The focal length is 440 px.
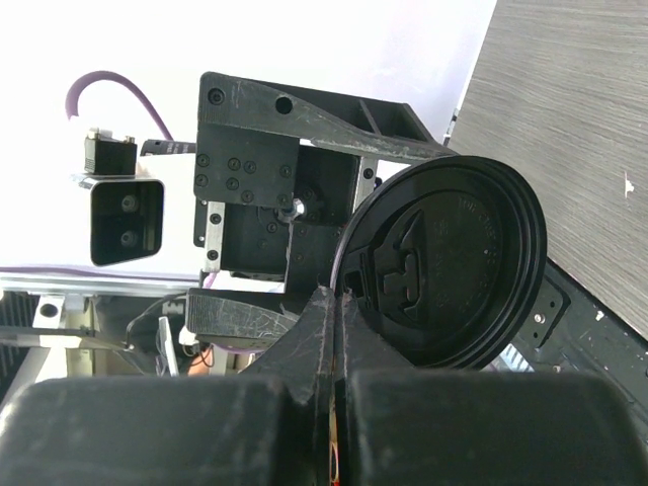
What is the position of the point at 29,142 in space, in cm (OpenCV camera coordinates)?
(-41.4, -14.2, 63.5)

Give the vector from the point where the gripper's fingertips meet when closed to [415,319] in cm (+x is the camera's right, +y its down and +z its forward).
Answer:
(3.2, 1.0, 2.2)

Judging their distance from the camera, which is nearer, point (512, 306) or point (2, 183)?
point (512, 306)

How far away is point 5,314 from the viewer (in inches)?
102.72

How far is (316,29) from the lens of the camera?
2.043 feet

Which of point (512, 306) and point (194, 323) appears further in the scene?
point (194, 323)

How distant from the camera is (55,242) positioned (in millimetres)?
718

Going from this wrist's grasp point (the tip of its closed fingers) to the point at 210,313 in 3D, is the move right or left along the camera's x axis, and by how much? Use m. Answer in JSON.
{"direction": "left", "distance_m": 0.062}

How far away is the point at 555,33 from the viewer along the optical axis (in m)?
0.472

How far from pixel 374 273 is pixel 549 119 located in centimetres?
41.1

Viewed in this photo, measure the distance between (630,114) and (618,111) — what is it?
0.046ft

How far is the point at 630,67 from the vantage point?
379 mm

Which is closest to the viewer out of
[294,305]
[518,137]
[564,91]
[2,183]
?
[294,305]

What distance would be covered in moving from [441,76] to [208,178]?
572 millimetres

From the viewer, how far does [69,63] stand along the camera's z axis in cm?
59.4

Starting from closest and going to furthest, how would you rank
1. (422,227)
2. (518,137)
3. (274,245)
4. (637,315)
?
(422,227)
(274,245)
(637,315)
(518,137)

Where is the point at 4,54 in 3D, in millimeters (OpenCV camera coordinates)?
(-408, -241, 578)

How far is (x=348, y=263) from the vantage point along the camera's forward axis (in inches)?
6.12

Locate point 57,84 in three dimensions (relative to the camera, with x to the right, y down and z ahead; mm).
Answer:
(-358, -213, 605)

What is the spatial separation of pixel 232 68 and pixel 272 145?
465 mm

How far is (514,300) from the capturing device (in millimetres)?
172

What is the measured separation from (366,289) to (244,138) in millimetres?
106

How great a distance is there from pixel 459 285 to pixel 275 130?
4.14 inches

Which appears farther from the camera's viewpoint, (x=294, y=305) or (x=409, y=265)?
(x=294, y=305)

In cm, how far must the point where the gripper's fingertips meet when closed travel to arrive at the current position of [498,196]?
7.4

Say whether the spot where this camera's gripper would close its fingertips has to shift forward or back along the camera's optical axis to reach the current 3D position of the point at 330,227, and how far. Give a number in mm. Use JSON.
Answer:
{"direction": "forward", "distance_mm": 90}

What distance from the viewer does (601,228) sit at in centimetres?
39.4
